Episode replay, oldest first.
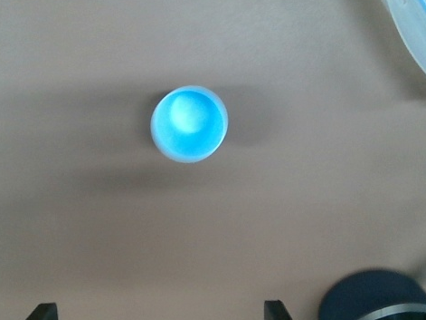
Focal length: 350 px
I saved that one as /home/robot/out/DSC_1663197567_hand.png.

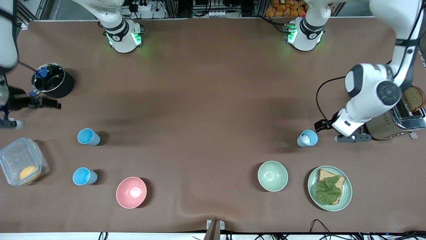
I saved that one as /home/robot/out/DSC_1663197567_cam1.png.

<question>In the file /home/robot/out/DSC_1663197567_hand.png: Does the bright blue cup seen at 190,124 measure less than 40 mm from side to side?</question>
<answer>No</answer>
